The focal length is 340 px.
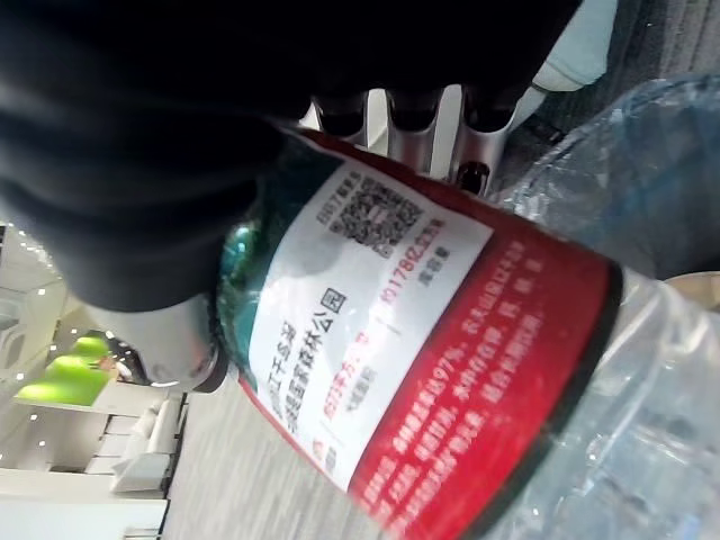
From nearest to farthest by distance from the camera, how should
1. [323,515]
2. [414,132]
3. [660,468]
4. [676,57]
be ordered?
[660,468] → [414,132] → [676,57] → [323,515]

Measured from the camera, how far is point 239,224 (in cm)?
6.7

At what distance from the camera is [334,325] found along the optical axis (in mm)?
53

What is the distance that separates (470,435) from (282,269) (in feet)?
0.13

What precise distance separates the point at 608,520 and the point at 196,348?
85mm

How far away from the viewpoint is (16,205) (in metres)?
0.05

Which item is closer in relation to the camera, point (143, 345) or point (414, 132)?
point (143, 345)

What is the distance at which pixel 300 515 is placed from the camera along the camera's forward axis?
1.06 m

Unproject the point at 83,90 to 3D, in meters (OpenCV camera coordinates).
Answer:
(-0.033, -0.024, 0.041)

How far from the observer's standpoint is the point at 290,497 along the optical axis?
47.26 inches

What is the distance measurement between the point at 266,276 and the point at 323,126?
83 mm

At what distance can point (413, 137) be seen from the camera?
5.10 inches

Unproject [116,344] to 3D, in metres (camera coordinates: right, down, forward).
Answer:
(-0.053, 0.014, 0.077)

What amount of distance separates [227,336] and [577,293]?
0.07 m

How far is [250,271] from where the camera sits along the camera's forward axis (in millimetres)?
69

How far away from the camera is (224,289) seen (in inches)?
3.06

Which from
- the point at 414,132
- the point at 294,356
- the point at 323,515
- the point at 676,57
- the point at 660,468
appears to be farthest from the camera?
the point at 323,515

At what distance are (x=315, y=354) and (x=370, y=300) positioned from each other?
0.01m

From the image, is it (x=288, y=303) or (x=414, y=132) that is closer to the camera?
(x=288, y=303)

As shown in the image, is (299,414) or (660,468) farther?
(299,414)

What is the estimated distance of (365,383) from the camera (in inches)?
1.89

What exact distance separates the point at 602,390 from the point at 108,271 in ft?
0.25

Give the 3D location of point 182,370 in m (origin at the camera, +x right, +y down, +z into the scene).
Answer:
(-0.044, 0.023, 0.088)
